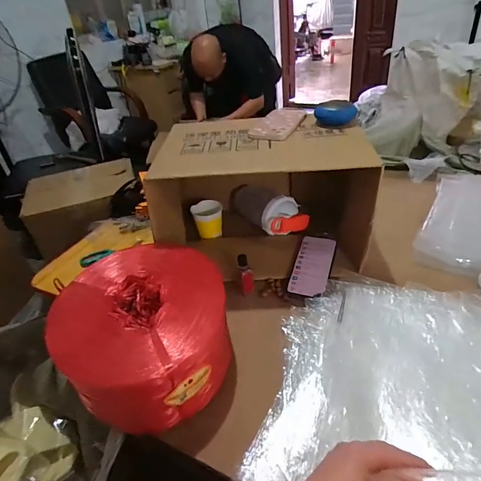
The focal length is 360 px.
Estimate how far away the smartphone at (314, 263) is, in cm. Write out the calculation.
Edge pixels: (322, 237), (304, 297)
Real span parallel to the image plane ~ 12.5 cm
Span in the image = sqrt((322 - 304)**2 + (297 - 237)**2) = 63 px
Depth = focal length * real span / span in the image = 360 * 12.5 / 63 = 71.4 cm
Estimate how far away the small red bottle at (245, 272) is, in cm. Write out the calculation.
Edge pixels: (243, 253), (249, 294)
Real span parallel to the image plane ~ 7.8 cm
Span in the image = sqrt((249 - 243)**2 + (294 - 253)**2) = 41 px
Depth = focal length * real span / span in the image = 360 * 7.8 / 41 = 68.5 cm
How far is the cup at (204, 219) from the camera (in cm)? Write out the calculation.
Edge pixels: (206, 199), (206, 239)
Real span parallel to the image plane ~ 9.1 cm
Span in the image = 239 - 199 = 40 px
Depth = focal length * real span / span in the image = 360 * 9.1 / 40 = 81.9 cm
